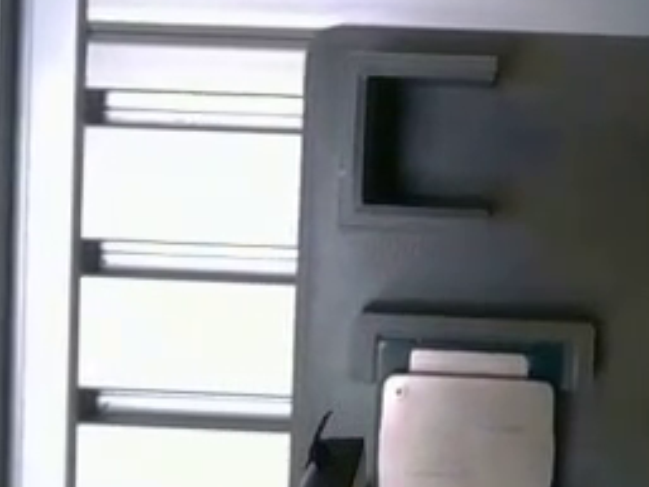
the cpu located at [463, 463] z distance from camera ... 24.3cm.
the surface at [511, 346] camera distance ... 24.3cm.
direct distance the cpu located at [463, 463]–the surface at [559, 324] ... 4.1cm.
depth of the surface at [160, 299] ... 27.2cm.
estimated depth of the surface at [359, 427] ... 26.1cm.
